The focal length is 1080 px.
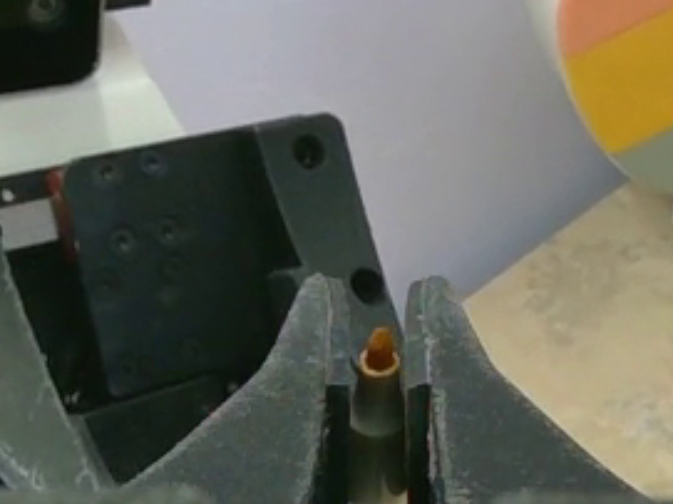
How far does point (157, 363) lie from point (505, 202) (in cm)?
70.9

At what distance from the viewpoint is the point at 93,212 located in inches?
8.58

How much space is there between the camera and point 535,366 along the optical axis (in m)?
0.753

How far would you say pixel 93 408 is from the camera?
21.7cm

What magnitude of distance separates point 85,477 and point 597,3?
585 mm

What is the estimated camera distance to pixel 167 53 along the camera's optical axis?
2.500 feet

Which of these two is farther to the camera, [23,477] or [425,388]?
[23,477]

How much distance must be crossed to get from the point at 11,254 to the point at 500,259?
73.5 cm

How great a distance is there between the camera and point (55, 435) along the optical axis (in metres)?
0.189

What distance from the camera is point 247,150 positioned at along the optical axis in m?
0.227

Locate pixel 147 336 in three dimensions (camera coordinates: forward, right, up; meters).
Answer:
(0.221, -0.038, -0.017)

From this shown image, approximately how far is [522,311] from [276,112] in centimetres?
23.8

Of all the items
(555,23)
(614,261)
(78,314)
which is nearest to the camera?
(78,314)

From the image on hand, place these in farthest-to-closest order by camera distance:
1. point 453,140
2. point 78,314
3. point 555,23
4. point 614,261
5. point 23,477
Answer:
point 453,140, point 614,261, point 555,23, point 78,314, point 23,477

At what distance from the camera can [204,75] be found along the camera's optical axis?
2.547 feet

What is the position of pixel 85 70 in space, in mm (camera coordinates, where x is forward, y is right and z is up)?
(233, -54, 39)

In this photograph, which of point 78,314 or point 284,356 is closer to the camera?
point 284,356

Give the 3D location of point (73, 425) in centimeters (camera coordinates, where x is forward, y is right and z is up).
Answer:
(19.8, -4.7, -3.1)

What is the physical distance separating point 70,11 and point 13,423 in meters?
0.085

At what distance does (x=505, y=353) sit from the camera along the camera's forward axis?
2.550ft

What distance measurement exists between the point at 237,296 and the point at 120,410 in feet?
0.107

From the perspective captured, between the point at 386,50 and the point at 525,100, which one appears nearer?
the point at 386,50

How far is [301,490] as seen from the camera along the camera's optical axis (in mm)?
78
